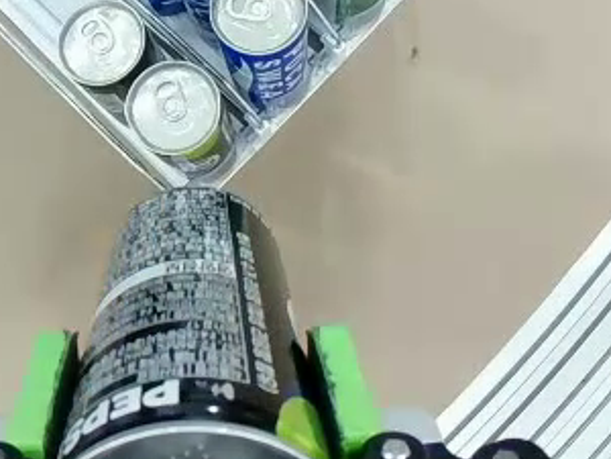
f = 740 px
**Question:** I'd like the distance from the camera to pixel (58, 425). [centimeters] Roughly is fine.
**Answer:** 12 cm.

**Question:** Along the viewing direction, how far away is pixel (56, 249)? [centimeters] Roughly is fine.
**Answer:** 50 cm.

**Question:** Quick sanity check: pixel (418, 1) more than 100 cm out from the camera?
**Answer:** No.

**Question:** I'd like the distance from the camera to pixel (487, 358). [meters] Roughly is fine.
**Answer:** 0.50 m.

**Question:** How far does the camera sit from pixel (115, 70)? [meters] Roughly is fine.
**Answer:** 0.38 m.

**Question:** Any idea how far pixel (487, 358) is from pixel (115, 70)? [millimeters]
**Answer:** 312 mm.

